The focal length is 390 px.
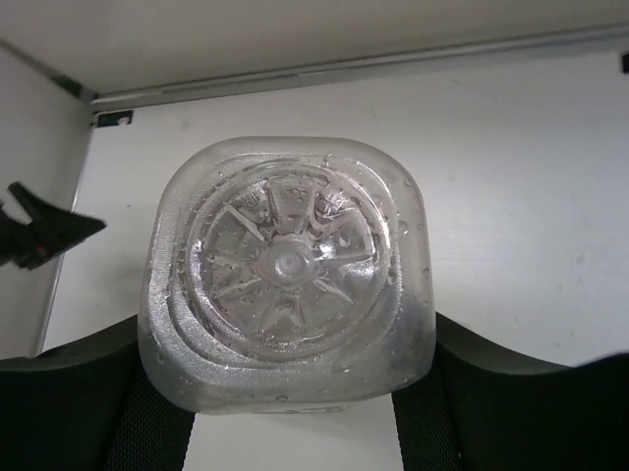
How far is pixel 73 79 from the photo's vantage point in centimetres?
85.2

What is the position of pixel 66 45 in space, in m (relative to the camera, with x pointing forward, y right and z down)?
(0.730, -0.477, -0.376)

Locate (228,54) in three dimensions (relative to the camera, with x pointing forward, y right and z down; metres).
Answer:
(0.700, -0.158, -0.343)

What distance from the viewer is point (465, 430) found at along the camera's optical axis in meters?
0.06

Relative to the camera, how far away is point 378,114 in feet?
2.04

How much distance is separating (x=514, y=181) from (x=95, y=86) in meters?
0.89

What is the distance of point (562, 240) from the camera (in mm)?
492

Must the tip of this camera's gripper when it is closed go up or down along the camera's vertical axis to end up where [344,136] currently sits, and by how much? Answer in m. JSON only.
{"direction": "up", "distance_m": 0.189}

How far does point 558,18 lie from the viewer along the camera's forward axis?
0.53 metres

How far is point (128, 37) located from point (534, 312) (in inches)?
31.21

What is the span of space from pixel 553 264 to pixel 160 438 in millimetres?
525

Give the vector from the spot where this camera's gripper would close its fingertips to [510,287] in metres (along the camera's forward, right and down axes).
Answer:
(0.352, 0.263, 0.043)

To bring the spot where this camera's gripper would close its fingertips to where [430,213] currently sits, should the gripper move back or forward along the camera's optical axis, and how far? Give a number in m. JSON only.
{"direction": "forward", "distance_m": 0.409}

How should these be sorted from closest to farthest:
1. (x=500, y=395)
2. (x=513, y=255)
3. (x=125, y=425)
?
(x=500, y=395) → (x=125, y=425) → (x=513, y=255)

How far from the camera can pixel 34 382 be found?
2.08 inches

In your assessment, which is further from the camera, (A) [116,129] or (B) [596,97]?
(A) [116,129]

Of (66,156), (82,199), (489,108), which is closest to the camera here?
(489,108)

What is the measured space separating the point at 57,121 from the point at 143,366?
994 millimetres

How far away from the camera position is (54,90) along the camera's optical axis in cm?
85.0

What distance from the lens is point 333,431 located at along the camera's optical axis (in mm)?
542

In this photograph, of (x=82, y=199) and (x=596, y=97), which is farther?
(x=82, y=199)

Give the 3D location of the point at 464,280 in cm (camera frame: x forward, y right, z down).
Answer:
(52.3, 20.4, 5.3)

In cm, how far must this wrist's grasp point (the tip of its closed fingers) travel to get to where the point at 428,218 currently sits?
44.6

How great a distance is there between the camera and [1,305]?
0.78 metres

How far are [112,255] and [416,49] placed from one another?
2.230ft

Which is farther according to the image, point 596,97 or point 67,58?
point 67,58
